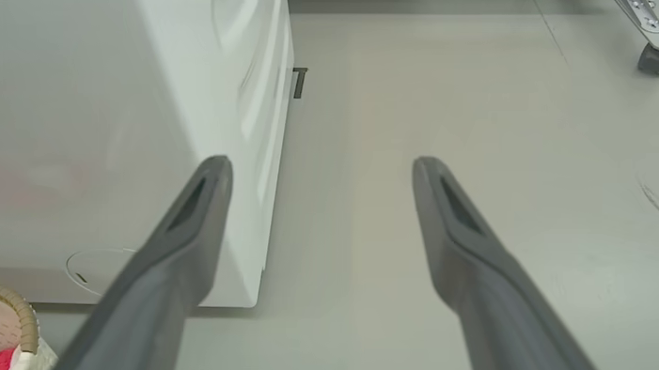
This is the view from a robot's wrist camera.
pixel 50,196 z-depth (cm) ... 31.3
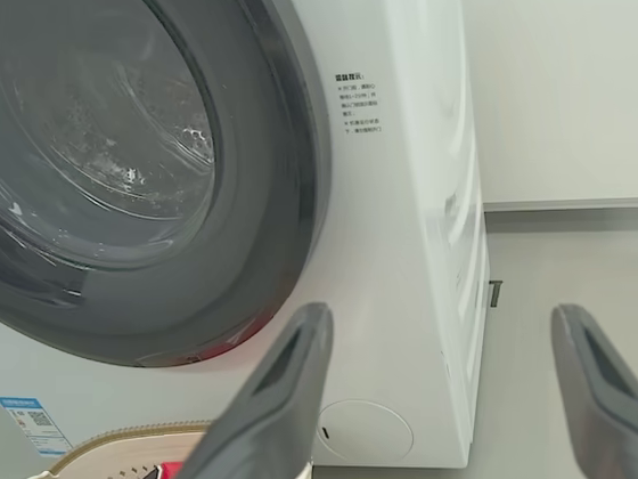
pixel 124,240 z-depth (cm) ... 58.1
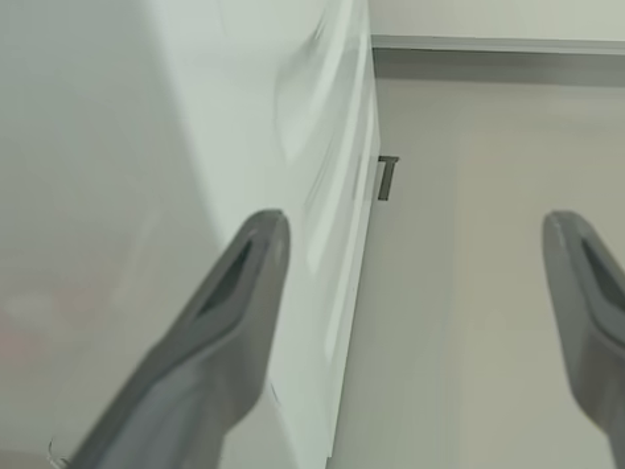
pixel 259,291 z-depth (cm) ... 9.2
